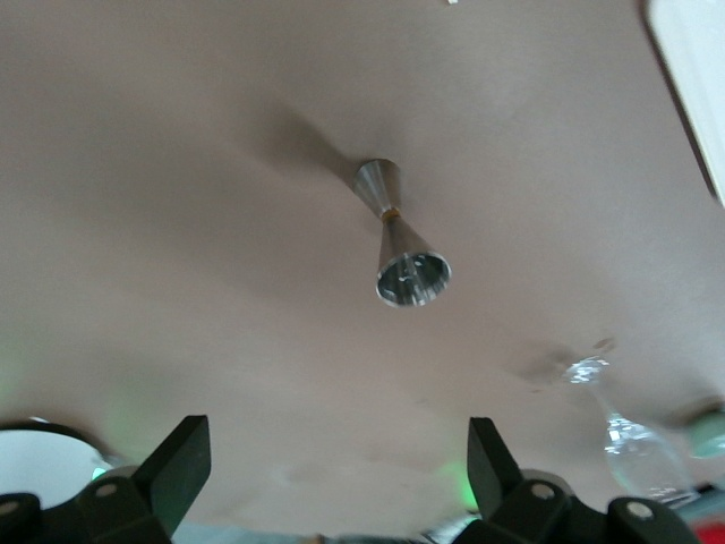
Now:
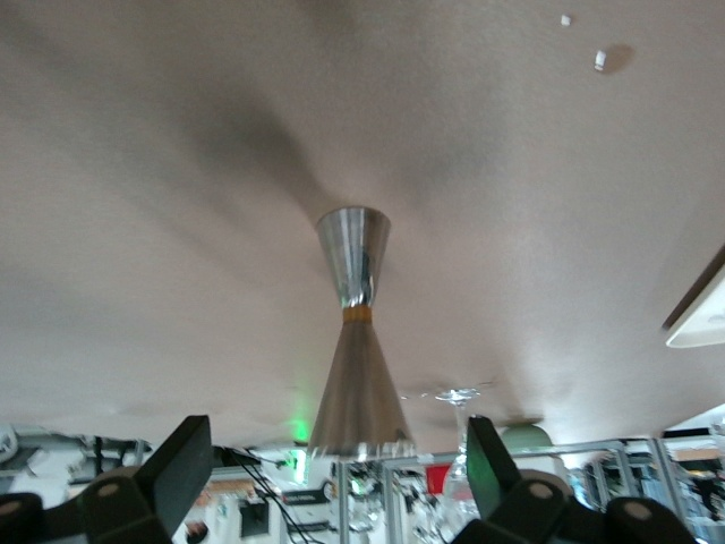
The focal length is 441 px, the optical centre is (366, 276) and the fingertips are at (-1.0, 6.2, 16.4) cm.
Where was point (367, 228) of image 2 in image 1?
[382, 171]
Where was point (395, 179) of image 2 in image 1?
[382, 129]
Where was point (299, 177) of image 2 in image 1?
[327, 151]
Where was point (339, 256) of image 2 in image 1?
[368, 192]
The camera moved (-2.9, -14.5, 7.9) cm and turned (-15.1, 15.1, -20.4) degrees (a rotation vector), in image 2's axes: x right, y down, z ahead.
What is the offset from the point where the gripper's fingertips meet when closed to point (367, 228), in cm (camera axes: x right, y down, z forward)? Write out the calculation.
Match in image 1: (382, 171)
Lens distortion: small
With the camera's turn undone = (382, 171) rotated by (15.1, -15.1, 20.4) degrees = (324, 28)
Disparity in y = 28 - 228 = -200 px
Pixels from centre = 28 - 276 = -248 px
Depth = (focal length · move down - pixels from centre · move ahead) / disparity = (441 · (-14.5) - (-248) · 7.9) / (-200) = (-6394.5 - (-1959.2)) / (-200) = -4435.3 / (-200) = 22.2 cm
Right of the camera = (x - centre x) · depth / focal length = (367 - 366) · 22.2 / 441 = 0.1 cm
Down from the camera = (y - centre y) · depth / focal length = (228 - 276) · 22.2 / 441 = -2.4 cm
From the fingertips = (right, down, depth) - fingertips = (0.1, -2.4, 22.2) - (-1.0, 6.2, 16.4) = (1.1, -8.6, 5.8) cm
Would closing now pinch that exact spot? no
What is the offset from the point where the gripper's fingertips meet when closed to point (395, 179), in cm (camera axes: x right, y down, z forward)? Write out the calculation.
Match in image 1: (382, 129)
Lens distortion: small
With the camera's turn undone = (382, 129) rotated by (15.1, -15.1, 20.4) degrees = (342, -21)
Disparity in y = -21 - 179 = -200 px
Pixels from centre = -21 - 276 = -297 px
Depth = (focal length · move down - pixels from centre · move ahead) / disparity = (441 · (-14.5) - (-297) · 7.9) / (-200) = (-6394.5 - (-2346.3)) / (-200) = -4048.2 / (-200) = 20.2 cm
Right of the camera = (x - centre x) · depth / focal length = (395 - 366) · 20.2 / 441 = 1.3 cm
Down from the camera = (y - centre y) · depth / focal length = (179 - 276) · 20.2 / 441 = -4.4 cm
From the fingertips = (right, down, depth) - fingertips = (1.3, -4.4, 20.2) - (-1.0, 6.2, 16.4) = (2.3, -10.6, 3.8) cm
Would closing now pinch that exact spot? no
